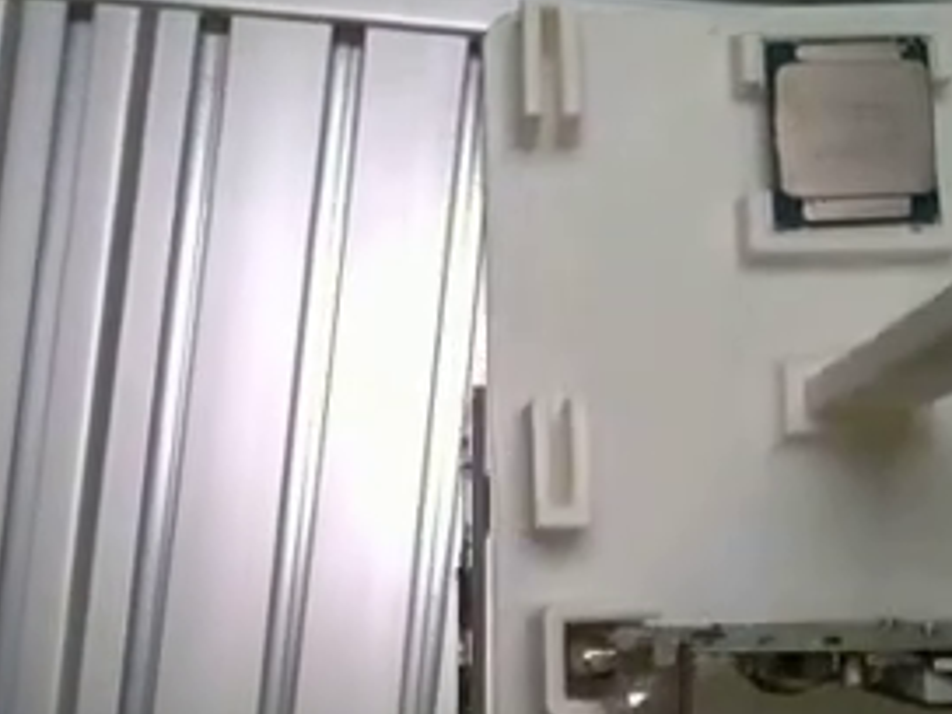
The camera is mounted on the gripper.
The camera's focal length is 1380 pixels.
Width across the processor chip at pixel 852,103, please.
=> The processor chip at pixel 852,103 is approximately 4.3 centimetres in width.
